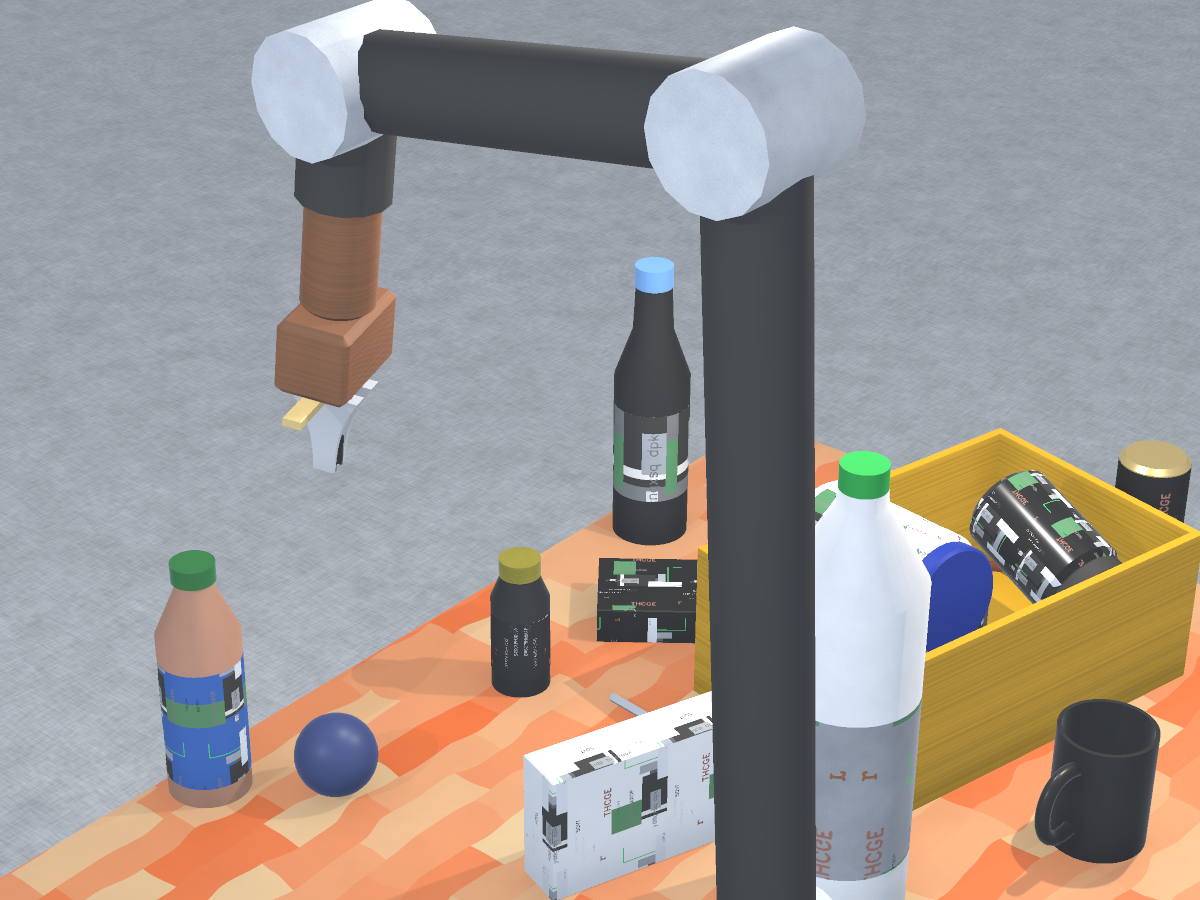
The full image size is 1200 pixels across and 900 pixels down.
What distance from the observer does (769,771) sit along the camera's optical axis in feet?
4.164

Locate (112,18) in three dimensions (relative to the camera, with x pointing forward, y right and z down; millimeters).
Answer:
(5187, -1035, -916)

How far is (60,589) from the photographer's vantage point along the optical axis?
316.5 centimetres

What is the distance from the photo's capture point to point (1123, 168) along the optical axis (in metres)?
4.477

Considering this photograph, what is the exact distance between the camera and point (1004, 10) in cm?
527.6

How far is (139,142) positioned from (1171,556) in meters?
3.172

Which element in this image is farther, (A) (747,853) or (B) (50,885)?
(B) (50,885)

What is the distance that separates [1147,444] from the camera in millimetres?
1820

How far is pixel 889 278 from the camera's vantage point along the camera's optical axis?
4.040 metres

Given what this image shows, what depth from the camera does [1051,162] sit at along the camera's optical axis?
4.500 m

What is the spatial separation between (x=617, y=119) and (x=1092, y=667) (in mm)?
714

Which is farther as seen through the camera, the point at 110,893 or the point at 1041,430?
the point at 1041,430

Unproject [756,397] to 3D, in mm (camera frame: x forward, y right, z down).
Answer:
(1175, 75, -25)

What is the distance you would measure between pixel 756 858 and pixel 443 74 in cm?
44.1

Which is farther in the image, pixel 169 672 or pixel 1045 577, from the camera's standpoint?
pixel 1045 577

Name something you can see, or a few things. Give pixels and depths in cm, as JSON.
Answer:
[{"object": "bottle", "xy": [866, 684], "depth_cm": 144.4}]

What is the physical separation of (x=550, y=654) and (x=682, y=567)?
0.426 ft

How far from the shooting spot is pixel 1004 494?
175.4 cm
